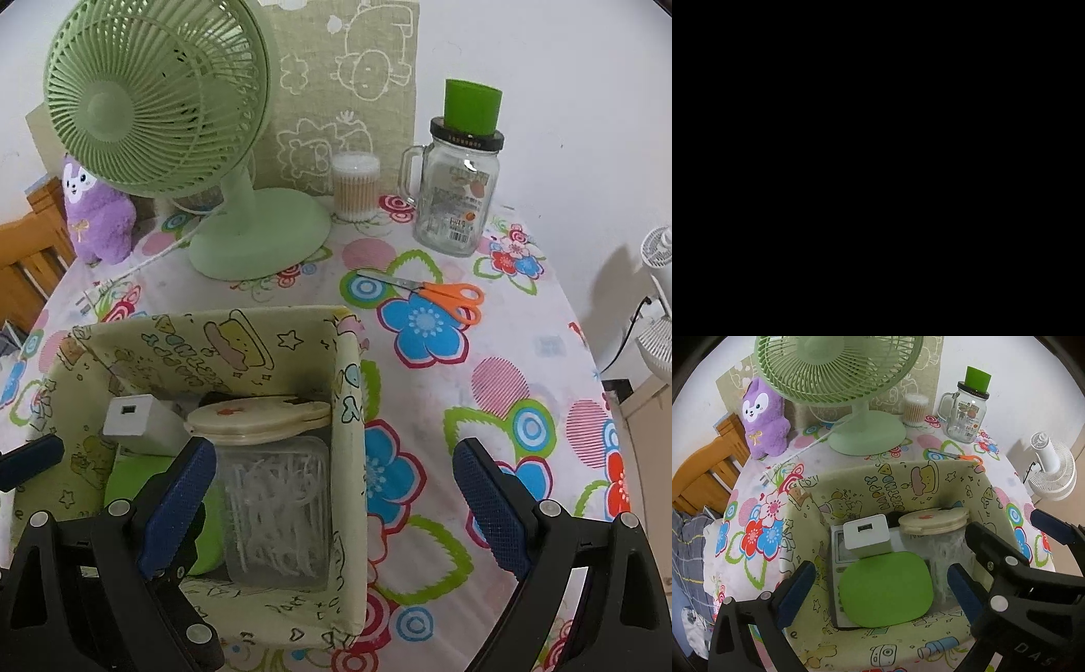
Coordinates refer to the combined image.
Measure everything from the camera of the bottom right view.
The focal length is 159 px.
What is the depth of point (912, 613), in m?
0.132
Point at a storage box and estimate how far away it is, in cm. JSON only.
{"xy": [933, 475], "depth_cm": 15.2}
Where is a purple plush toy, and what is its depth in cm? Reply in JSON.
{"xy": [763, 418], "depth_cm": 22.3}
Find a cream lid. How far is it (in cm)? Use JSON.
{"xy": [934, 521], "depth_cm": 13.9}
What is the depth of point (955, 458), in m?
0.284
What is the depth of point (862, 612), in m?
0.133
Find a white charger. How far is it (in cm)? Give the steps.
Pixel: (867, 536)
Edges: (844, 541), (889, 532)
Apparent size = sqrt((889 - 844)^2 + (541 - 532)^2) = 46 px
Real size: about 4.0 cm
Distance from the camera = focal length * real size / apparent size = 159 * 4.0 / 46 = 13.8 cm
